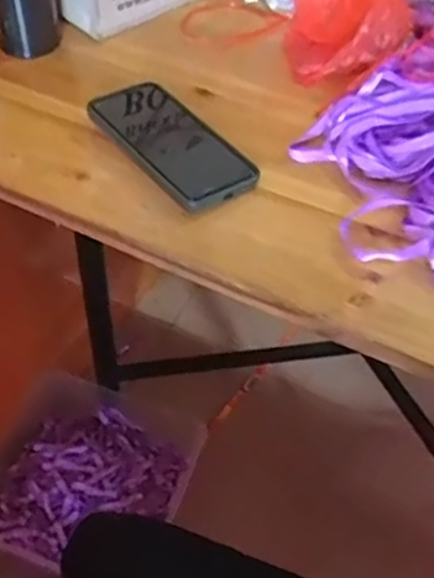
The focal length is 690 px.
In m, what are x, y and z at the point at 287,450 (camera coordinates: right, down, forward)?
(0.138, 0.322, 1.377)

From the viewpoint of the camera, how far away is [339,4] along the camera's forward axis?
672 mm

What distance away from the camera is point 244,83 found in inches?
27.34

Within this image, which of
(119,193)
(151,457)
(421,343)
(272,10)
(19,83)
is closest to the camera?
(421,343)

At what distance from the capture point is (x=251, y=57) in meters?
0.72

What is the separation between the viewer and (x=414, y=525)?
133.0 cm

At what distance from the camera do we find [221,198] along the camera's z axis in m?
0.55

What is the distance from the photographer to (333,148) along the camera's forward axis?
0.60m

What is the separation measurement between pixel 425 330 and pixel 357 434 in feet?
2.99

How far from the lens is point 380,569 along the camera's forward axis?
1.33 meters

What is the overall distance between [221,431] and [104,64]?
863 millimetres

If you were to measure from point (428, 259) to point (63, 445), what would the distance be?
754 millimetres

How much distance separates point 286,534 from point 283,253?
0.98 meters

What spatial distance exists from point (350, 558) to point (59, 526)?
24.13 inches

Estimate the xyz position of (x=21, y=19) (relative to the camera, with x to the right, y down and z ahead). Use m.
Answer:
(-0.196, -0.270, 0.684)

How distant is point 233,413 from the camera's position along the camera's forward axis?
4.496 feet

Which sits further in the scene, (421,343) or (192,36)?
(192,36)

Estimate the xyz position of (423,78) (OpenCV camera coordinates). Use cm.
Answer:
(17.5, -17.9, 60.6)

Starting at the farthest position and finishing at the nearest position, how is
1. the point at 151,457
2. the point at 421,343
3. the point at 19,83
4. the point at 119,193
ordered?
the point at 151,457
the point at 19,83
the point at 119,193
the point at 421,343

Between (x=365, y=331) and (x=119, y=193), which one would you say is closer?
(x=365, y=331)

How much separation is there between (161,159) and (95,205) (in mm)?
323

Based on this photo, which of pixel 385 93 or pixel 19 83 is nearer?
pixel 385 93

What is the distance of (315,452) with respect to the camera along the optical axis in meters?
1.37
